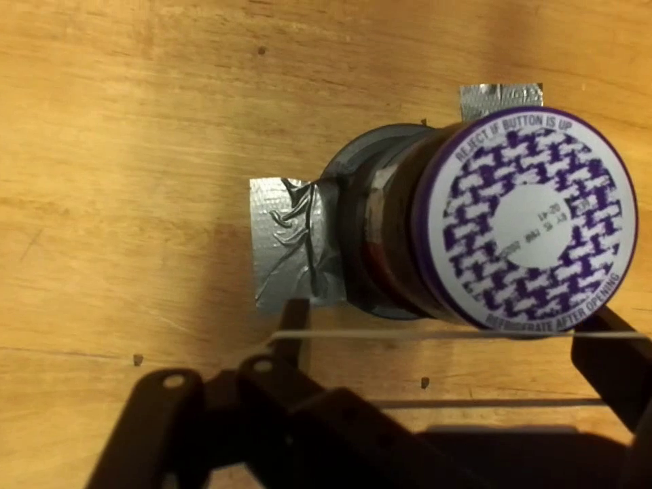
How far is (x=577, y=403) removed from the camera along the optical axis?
28.2 cm

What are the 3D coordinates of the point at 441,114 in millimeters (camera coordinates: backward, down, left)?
(-266, -70, -62)

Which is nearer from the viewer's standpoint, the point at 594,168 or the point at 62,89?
the point at 594,168

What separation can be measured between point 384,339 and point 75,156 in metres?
0.180

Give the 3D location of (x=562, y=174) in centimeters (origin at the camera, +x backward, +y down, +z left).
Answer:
(-14.3, -2.1, -6.9)

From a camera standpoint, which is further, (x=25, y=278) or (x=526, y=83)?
(x=526, y=83)

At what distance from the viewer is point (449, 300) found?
14.1 cm

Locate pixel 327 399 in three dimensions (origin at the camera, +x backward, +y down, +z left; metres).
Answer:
(-0.095, 0.029, 0.000)

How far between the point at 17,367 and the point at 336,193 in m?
0.175

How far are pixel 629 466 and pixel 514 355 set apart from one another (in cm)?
21.5

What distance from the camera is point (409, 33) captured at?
26.2 cm

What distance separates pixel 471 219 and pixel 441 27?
0.541 ft

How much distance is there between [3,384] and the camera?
24.5 cm

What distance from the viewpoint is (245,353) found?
258 mm

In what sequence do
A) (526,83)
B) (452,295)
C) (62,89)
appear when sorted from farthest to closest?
(526,83), (62,89), (452,295)

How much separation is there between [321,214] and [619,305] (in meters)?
0.182

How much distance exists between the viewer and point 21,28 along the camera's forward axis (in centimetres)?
24.1

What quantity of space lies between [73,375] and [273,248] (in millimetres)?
114

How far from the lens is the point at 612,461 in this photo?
0.283 ft

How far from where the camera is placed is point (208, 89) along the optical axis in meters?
0.251

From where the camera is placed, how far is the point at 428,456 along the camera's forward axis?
0.078 m

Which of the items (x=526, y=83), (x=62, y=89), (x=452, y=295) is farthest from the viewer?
(x=526, y=83)
